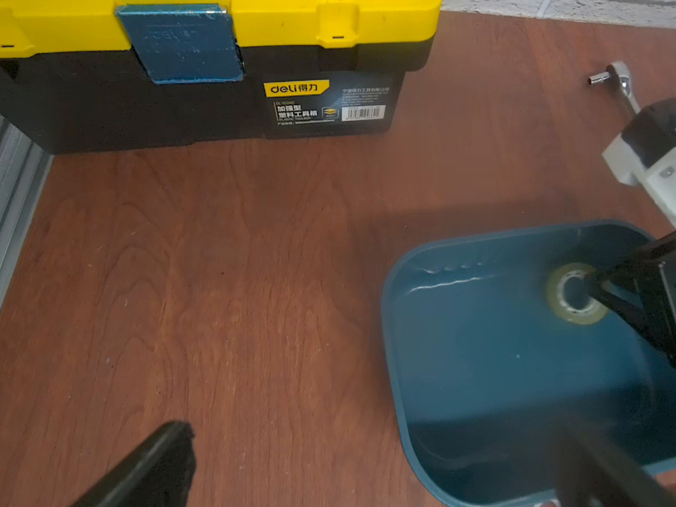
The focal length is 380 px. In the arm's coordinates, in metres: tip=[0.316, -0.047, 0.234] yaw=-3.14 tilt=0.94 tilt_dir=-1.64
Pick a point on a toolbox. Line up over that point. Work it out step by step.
Toolbox: at (147, 4)
Spot straight below the gripper: (348, 422)
Gap right in the image ≈ -0.139 m
Gap up in the image ≈ 0.220 m
Image right, in the arm's axes = (cos(yaw), sin(yaw)) = (cos(-3.14), sin(-3.14)) = (-1.000, -0.002)
Image up, in the arm's axes = (-sin(yaw), cos(yaw)) = (0.002, -1.000)
Move = gap right · image right + gap up · image up = -0.139 · (-1.000, -0.002) + 0.220 · (0.002, -1.000) = (0.139, -0.220) m
Target = tip + move = (0.316, -0.047) + (0.139, -0.220) = (0.455, -0.267) m
Distance to move = √(0.139² + (-0.220)²) = 0.260 m
Lined up already (within 0.02 m)? 0.260 ≥ 0.02, so no
